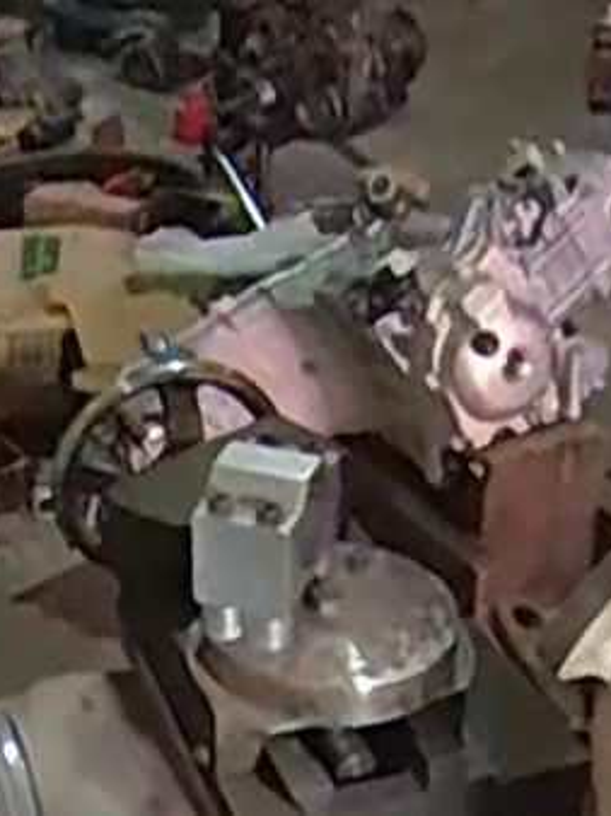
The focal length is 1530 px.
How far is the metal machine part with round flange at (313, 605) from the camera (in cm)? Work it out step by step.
Opposite edges: (329, 449), (329, 729)
Physical size ≈ 11.6 cm
Apparent size = 729 − 449 = 280 px
Depth = focal length × physical size ÷ apparent size = 1530 × 11.6 ÷ 280 = 63.4 cm
